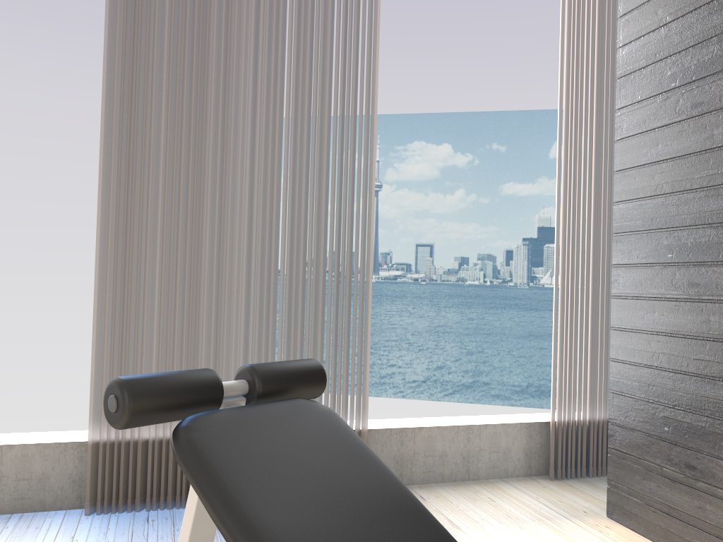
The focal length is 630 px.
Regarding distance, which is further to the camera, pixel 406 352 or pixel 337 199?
pixel 406 352

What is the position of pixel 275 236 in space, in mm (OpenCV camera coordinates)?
(-356, -145, 2595)

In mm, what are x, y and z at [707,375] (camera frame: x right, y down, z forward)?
(1148, 348, 2076)

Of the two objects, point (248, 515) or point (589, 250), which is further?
point (589, 250)

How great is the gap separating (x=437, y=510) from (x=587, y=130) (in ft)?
6.25

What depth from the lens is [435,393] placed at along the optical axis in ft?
104

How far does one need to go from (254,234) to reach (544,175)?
30132 mm

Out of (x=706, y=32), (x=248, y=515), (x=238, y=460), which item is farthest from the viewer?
(x=706, y=32)

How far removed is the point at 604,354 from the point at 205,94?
2213 mm

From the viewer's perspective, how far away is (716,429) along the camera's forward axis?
2.03 meters

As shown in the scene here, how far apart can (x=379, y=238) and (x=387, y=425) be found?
97.6 feet

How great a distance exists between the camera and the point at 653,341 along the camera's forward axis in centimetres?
231

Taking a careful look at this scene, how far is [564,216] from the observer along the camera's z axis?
9.87 feet

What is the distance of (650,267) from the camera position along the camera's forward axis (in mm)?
2333

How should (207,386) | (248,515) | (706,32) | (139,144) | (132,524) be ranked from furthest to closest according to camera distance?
(139,144)
(132,524)
(706,32)
(207,386)
(248,515)

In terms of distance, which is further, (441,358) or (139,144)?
(441,358)

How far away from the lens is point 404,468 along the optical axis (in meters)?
2.83

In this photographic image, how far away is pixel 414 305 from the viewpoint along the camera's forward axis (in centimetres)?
3203

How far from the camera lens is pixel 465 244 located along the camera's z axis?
1243 inches

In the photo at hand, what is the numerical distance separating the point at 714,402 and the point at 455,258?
1174 inches

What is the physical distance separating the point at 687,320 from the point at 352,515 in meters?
1.68

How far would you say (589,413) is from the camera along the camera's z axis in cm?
306

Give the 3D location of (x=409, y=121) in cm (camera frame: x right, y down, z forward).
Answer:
(246, -775, 3234)
